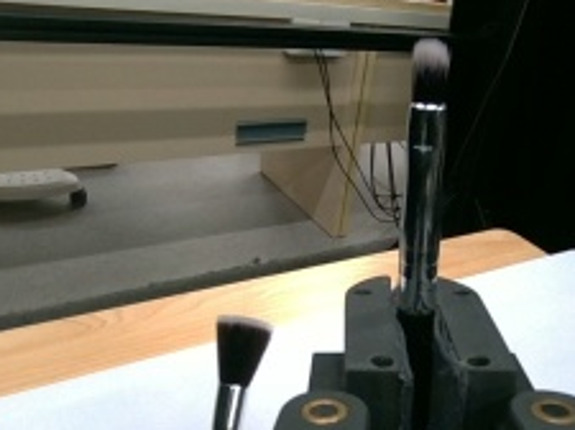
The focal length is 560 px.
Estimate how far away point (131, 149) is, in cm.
136.9
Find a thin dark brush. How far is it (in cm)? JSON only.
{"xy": [244, 331], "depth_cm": 24.8}
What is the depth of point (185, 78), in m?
1.332
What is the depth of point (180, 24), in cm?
94.9
